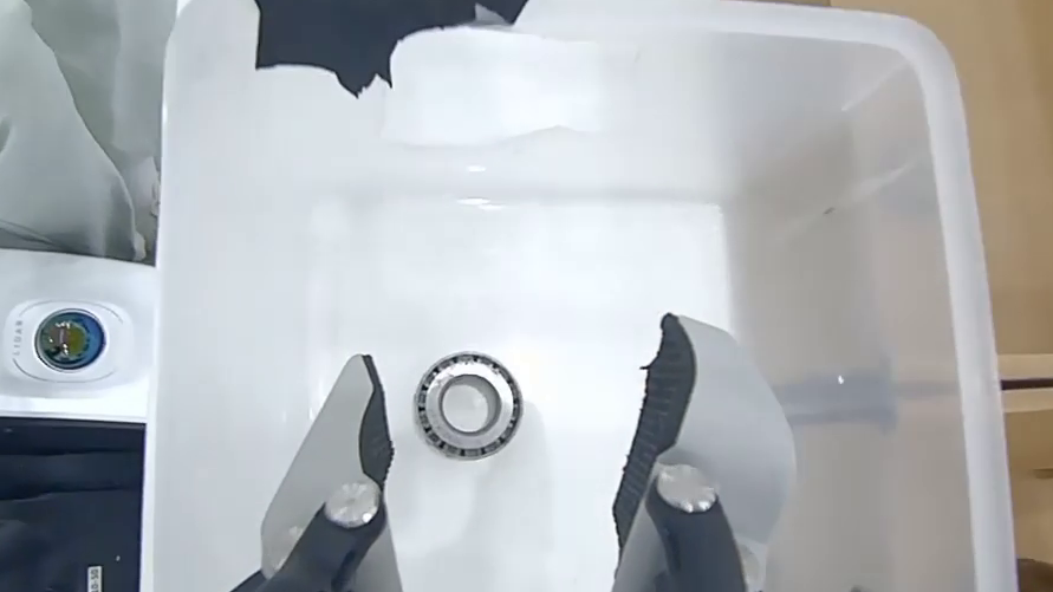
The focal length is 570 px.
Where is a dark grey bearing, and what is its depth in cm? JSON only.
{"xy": [469, 403], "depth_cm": 21.2}
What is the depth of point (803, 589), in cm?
18.9
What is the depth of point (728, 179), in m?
0.218
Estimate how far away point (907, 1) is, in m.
0.250
